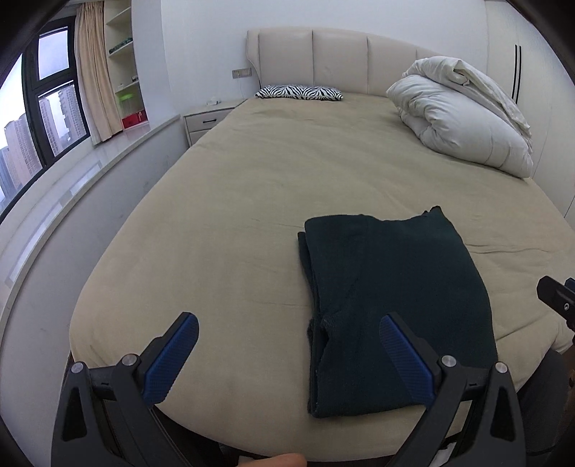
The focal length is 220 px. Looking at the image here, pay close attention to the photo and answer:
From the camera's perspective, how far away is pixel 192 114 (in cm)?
143.9

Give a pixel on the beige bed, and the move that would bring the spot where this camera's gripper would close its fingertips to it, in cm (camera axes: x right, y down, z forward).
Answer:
(230, 200), offset (-9.7, -11.6, 22.8)

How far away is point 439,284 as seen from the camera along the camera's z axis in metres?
0.201

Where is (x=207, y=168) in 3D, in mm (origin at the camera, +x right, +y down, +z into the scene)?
(-183, -183, 456)

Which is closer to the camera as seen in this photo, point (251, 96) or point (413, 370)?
point (413, 370)

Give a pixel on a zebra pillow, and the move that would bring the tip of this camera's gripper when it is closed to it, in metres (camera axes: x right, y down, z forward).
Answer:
(298, 92), offset (0.070, -1.068, 1.059)

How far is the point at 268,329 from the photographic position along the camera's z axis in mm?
206

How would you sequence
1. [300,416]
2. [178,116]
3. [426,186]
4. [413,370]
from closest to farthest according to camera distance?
[413,370] < [300,416] < [426,186] < [178,116]

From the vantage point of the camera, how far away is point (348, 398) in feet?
0.448

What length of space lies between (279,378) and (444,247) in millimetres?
249

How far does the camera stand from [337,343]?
0.166m

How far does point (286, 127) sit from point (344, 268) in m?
0.629

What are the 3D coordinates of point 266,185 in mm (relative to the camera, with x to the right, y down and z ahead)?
(-38, -117, 392)

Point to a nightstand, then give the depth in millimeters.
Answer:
[208,121], 1483 millimeters

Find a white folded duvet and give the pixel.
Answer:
(463, 119)

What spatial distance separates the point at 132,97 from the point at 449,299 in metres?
2.651

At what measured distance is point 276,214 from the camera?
1.079 feet

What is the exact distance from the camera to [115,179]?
2.915 feet

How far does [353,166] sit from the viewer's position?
45.3 cm

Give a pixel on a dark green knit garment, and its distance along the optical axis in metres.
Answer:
[391,298], 0.195 metres

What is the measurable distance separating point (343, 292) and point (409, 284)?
75 millimetres

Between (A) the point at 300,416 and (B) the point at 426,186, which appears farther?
(B) the point at 426,186
